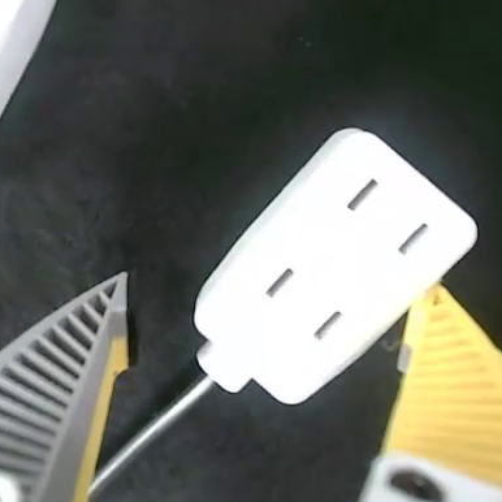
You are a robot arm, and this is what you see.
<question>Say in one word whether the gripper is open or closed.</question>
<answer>Open</answer>
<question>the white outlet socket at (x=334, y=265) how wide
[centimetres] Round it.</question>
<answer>3 centimetres</answer>
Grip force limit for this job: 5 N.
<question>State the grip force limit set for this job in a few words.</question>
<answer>5 N</answer>
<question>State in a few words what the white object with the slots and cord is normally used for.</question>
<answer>Plugging in electrical devices</answer>
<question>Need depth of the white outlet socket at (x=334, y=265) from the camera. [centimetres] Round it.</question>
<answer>11 centimetres</answer>
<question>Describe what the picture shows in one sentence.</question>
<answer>A white extension cord outlet with four visible slots lies on a dark surface between a gray-and-yellow gripper finger and a yellow one.</answer>
